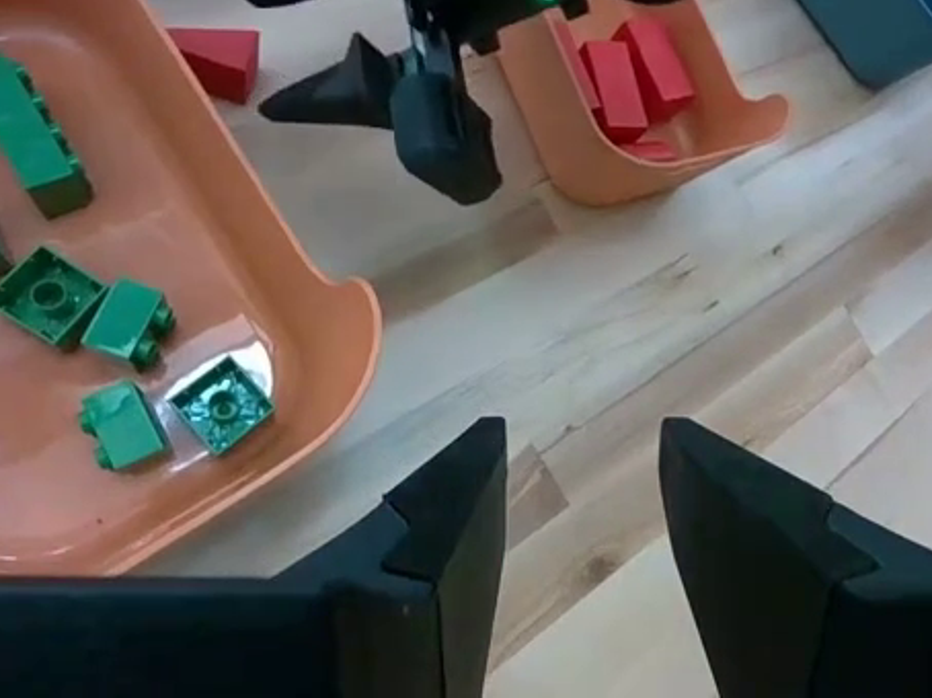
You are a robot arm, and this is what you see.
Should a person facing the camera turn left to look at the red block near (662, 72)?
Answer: Yes
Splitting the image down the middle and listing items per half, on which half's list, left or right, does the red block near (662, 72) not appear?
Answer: Left
